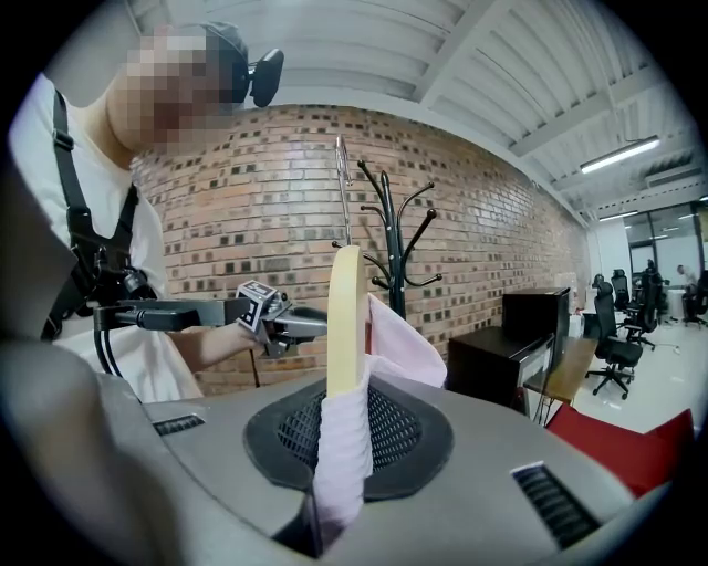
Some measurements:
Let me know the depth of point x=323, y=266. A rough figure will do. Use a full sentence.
The camera sees point x=323, y=266 at a depth of 741 millimetres.

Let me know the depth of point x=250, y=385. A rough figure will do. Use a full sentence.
The camera sees point x=250, y=385 at a depth of 654 millimetres.

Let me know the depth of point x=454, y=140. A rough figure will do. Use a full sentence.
The camera sees point x=454, y=140 at a depth of 1046 millimetres.

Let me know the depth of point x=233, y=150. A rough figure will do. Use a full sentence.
The camera sees point x=233, y=150 at a depth of 699 millimetres.

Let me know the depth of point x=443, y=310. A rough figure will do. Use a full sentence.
The camera sees point x=443, y=310 at a depth of 888 millimetres.

